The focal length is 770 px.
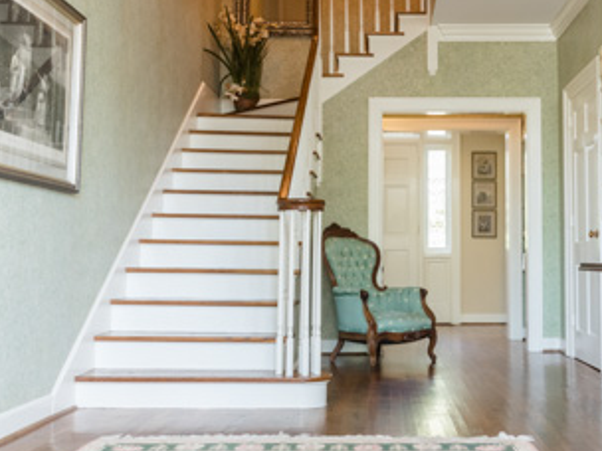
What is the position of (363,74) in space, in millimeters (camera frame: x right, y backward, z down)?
(540, -6591, -1301)

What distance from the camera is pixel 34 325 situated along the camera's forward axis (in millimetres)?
3797

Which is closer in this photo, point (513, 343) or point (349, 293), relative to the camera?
point (349, 293)

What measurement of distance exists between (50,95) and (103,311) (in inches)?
53.5

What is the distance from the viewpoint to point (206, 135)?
667 cm

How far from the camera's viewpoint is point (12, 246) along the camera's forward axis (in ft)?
11.7

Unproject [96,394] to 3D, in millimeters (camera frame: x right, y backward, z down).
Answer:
(-1039, -4197, 873)

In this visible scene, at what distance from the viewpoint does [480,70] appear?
6487 mm

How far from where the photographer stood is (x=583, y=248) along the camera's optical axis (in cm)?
559

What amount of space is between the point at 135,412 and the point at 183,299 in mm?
1001

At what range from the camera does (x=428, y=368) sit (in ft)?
17.8

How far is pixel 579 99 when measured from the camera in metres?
5.72

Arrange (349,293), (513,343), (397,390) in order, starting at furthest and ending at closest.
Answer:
(513,343) → (349,293) → (397,390)

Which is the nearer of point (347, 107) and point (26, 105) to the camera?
point (26, 105)

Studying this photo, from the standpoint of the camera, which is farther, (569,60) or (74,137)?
(569,60)

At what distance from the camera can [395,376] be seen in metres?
5.08

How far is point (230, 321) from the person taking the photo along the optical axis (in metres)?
4.67

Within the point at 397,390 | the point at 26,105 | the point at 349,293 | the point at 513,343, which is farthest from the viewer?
the point at 513,343

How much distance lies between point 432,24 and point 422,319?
250 centimetres

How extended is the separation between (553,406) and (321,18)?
416 centimetres

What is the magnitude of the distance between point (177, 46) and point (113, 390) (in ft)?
10.3

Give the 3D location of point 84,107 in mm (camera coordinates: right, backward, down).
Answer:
(-1141, -4323, -632)

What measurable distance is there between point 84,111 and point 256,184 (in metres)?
1.99
